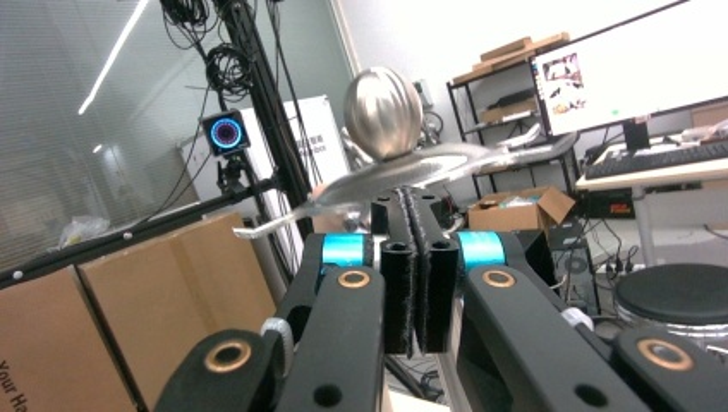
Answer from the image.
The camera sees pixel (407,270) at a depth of 3.2 in.
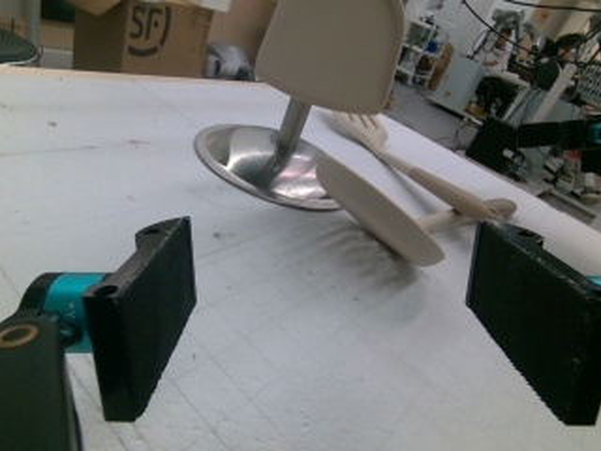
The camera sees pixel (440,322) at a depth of 9.8 in.
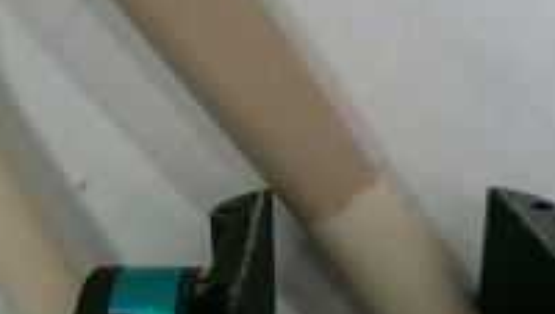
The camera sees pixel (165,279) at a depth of 3.0 in.
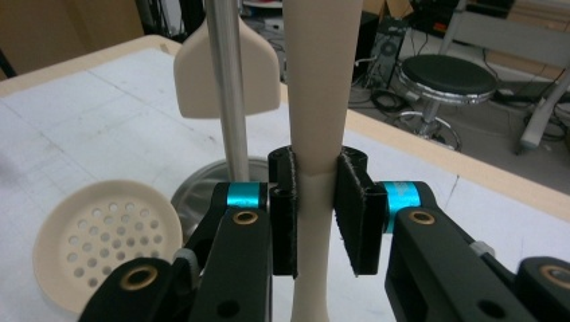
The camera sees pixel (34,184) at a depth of 12.4 in.
